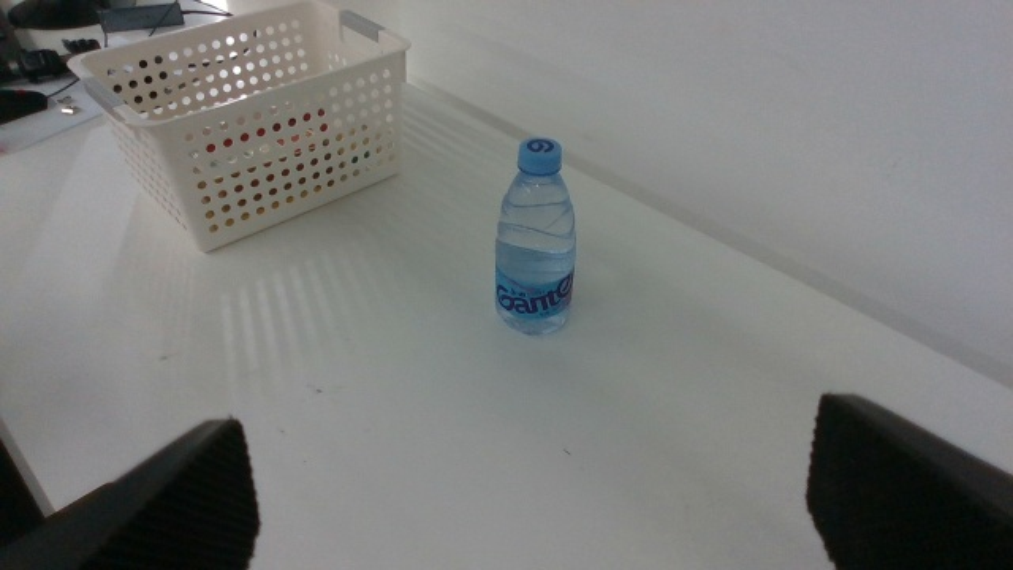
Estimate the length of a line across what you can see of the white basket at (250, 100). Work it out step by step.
Actual size ≈ 26.1 cm
Edges: (127, 157), (399, 89)
Size in pixels = √((399 - 127)² + (157 - 89)²) = 280 px
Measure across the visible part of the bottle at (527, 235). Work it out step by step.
Actual size ≈ 6.0 cm
Edges: (497, 235), (575, 235)
Size in pixels = 575 - 497 = 78 px
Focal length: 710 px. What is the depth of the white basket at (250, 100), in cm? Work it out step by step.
Distance from the camera = focal length × actual size / size in pixels = 710 × 26.1 / 280 = 66.2 cm
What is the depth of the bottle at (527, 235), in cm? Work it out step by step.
Distance from the camera = focal length × actual size / size in pixels = 710 × 6.0 / 78 = 54.6 cm
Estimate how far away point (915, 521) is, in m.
0.091
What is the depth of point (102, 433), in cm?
51.9
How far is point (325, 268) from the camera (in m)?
0.665
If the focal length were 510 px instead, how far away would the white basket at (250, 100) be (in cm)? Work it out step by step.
Distance from the camera = focal length × actual size / size in pixels = 510 × 26.1 / 280 = 47.5 cm
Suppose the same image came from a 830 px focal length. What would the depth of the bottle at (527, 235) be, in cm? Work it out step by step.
Distance from the camera = focal length × actual size / size in pixels = 830 × 6.0 / 78 = 63.8 cm
